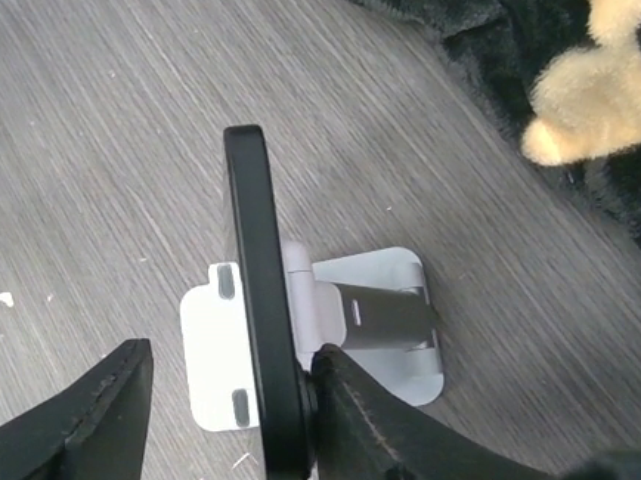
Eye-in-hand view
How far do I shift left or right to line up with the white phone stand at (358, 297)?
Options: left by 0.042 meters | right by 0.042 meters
right by 0.042 meters
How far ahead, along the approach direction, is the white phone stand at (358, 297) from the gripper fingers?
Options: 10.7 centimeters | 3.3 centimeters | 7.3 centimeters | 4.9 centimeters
4.9 centimeters
